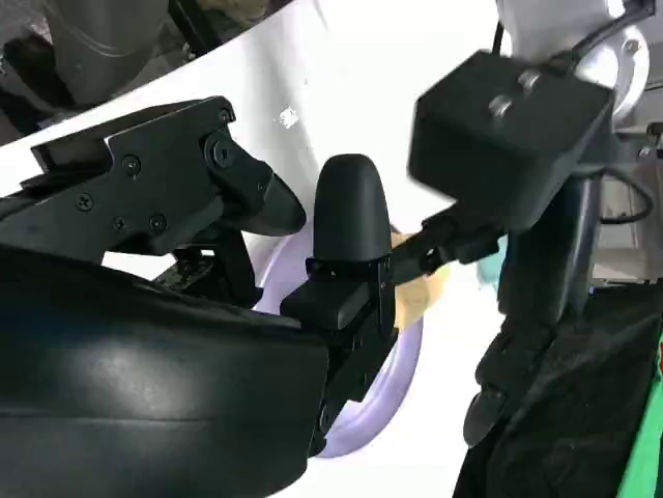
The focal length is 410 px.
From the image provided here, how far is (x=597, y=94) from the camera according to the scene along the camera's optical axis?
131 mm

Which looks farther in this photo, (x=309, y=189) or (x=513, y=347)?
(x=309, y=189)

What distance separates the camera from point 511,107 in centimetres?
12.9

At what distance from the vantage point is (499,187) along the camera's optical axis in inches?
5.06

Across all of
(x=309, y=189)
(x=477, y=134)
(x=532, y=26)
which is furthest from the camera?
(x=309, y=189)

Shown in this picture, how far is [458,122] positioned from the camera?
5.02 inches

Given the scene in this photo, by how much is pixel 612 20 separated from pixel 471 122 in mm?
99

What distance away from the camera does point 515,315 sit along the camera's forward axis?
8.13 inches

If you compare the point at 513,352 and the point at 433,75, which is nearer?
the point at 513,352

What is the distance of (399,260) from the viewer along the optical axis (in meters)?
0.211

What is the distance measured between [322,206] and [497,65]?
8.1 cm

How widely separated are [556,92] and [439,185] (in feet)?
0.155

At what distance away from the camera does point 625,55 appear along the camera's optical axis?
0.174m

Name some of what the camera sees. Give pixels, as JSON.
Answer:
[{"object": "plate", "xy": [387, 385]}]

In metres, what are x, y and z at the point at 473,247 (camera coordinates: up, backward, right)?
(0.003, -0.200, 0.070)

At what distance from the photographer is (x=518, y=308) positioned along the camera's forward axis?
8.07 inches

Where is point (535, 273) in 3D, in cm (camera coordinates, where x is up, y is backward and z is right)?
(-1.0, -19.8, 10.0)

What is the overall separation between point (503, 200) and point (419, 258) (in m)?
0.084
